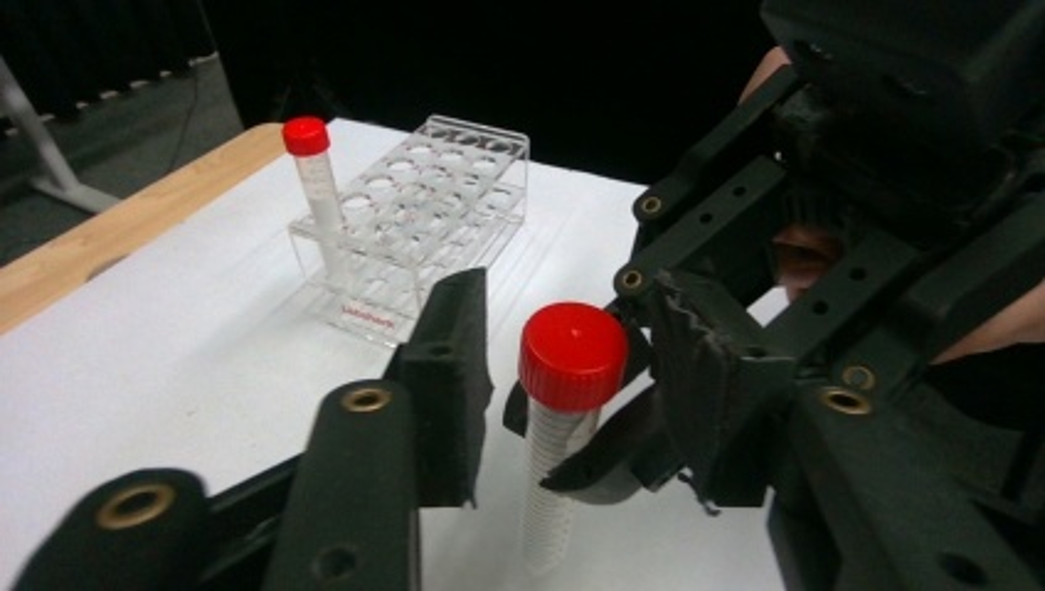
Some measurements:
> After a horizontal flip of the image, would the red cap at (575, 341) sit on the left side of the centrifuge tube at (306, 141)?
yes
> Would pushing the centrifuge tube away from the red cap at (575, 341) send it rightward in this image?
no
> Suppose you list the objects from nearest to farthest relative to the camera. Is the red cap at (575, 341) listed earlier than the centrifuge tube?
yes
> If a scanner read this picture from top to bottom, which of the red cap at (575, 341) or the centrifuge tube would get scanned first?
the centrifuge tube
